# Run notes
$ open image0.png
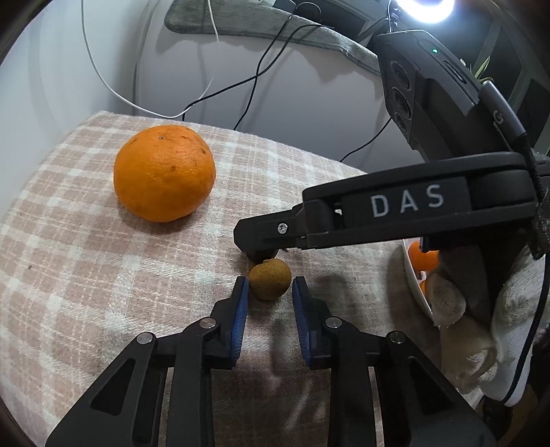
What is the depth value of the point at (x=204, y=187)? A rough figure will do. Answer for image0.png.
13cm
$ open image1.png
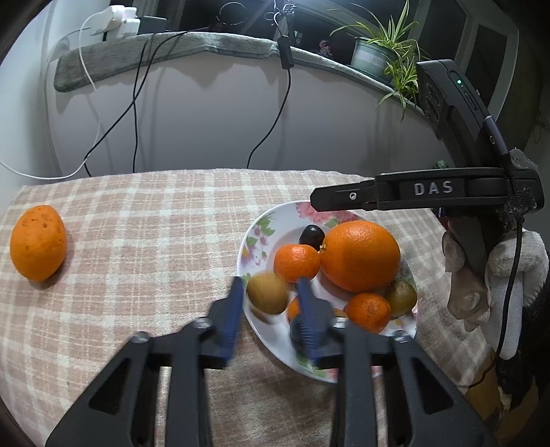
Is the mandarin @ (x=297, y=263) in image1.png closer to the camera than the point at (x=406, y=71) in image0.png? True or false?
false
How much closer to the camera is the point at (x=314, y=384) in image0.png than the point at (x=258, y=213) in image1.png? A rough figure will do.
14cm
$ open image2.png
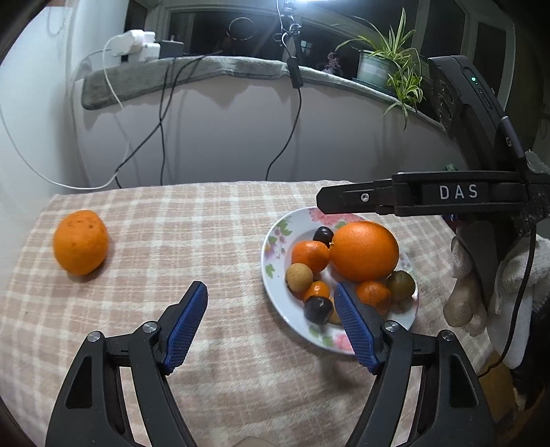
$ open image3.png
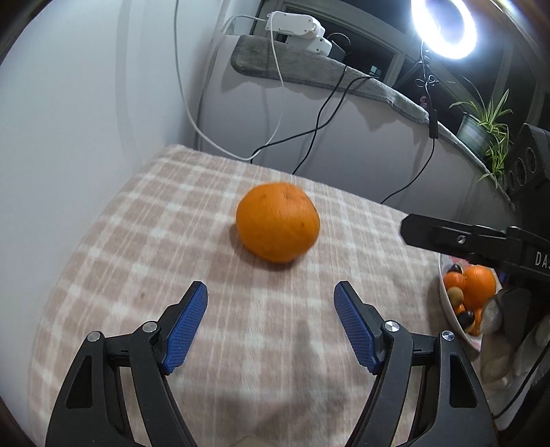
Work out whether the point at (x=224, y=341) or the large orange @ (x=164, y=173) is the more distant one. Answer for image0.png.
the large orange @ (x=164, y=173)
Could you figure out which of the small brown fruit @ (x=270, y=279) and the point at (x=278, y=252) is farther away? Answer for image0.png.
the point at (x=278, y=252)
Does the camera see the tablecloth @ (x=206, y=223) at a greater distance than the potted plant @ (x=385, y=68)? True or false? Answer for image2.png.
false
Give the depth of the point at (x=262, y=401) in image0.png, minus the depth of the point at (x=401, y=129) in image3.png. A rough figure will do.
-28cm
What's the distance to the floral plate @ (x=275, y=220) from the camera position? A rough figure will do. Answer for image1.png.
19cm
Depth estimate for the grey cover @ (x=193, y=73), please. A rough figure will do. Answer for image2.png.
29cm
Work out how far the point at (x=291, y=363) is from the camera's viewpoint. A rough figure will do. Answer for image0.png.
11cm
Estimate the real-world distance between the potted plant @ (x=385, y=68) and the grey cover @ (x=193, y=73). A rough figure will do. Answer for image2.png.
47cm
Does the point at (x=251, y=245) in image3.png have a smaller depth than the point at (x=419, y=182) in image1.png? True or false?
false
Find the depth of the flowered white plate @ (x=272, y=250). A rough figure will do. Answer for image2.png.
20cm
